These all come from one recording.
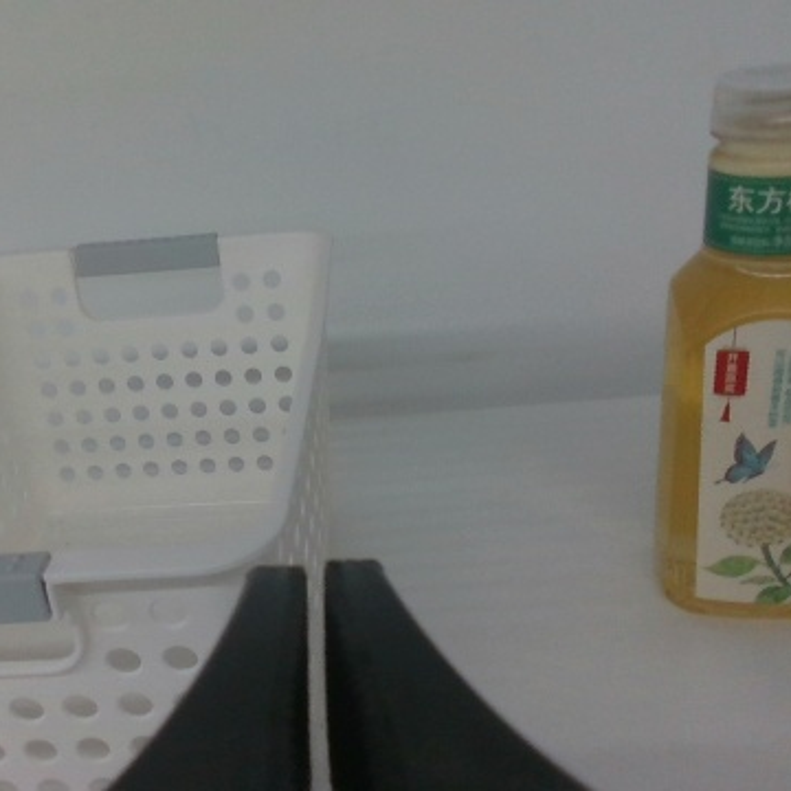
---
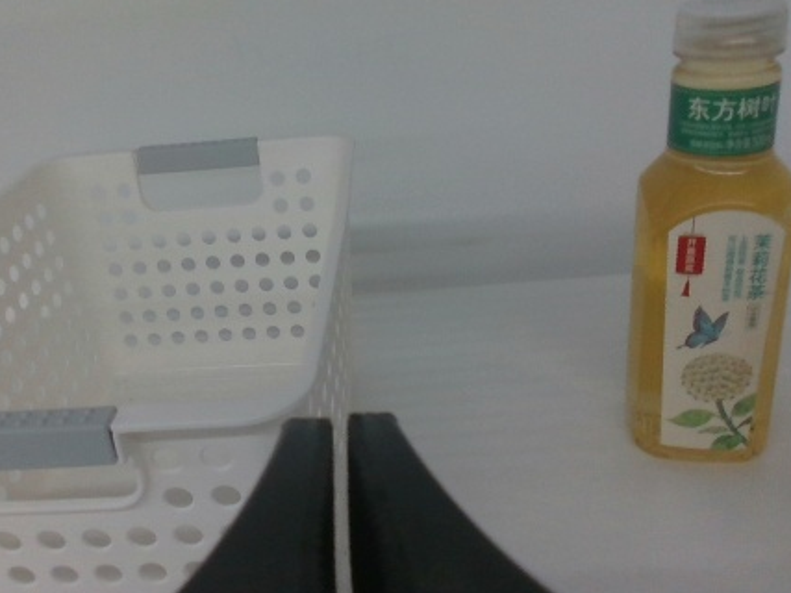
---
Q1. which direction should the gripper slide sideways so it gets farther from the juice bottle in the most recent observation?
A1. Left.

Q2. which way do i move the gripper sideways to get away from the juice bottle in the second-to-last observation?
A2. Left.

